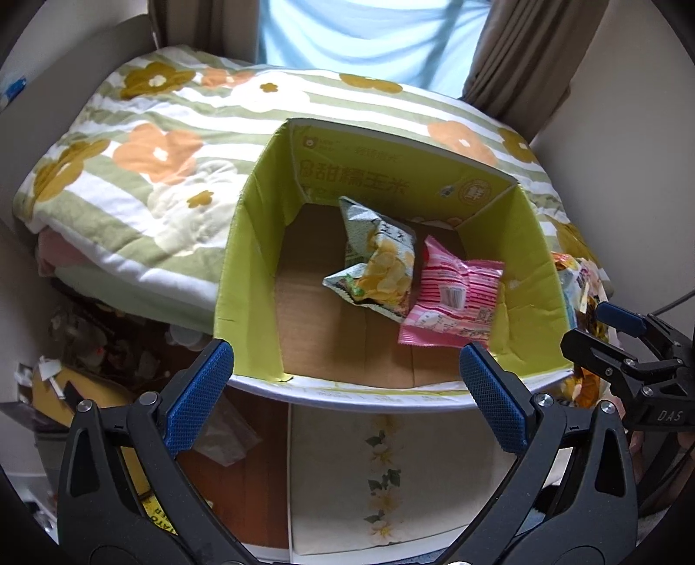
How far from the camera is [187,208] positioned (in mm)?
505

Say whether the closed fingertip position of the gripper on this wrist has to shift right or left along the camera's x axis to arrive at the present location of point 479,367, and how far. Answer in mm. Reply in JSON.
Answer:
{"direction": "right", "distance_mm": 51}

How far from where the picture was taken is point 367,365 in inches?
10.55

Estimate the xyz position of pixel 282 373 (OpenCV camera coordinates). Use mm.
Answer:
(-63, 104, 238)

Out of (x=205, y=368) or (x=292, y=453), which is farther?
(x=292, y=453)

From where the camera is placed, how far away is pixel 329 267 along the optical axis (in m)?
0.31

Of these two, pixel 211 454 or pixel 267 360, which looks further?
pixel 211 454

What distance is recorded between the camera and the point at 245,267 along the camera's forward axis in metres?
0.19

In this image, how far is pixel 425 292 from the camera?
303 millimetres

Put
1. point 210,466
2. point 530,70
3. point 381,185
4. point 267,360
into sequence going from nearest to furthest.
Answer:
point 267,360 < point 381,185 < point 210,466 < point 530,70

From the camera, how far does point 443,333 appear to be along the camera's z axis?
10.60 inches

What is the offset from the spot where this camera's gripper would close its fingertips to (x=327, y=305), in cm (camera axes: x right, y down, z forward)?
(-2.2, 0.9, 15.9)

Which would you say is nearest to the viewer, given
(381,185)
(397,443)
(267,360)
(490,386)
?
(490,386)

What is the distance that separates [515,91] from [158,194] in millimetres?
1611

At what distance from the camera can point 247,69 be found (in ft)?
2.93

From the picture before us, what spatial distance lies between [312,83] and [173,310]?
0.90 meters

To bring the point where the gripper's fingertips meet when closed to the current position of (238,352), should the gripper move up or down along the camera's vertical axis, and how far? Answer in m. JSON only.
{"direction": "down", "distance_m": 0.019}

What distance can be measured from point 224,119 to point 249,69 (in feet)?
1.58

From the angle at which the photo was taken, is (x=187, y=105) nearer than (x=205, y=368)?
No

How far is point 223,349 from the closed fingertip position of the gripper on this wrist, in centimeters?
6.0

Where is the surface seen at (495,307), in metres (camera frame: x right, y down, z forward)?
(0.190, 0.054, 0.304)

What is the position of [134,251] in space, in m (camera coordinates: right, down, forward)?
(-0.430, -0.028, 0.413)

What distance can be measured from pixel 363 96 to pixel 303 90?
22.5 cm

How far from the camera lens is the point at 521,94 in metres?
0.98

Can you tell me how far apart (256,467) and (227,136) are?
3.432 feet

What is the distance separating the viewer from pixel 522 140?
101.5 centimetres

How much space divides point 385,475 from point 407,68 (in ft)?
5.23
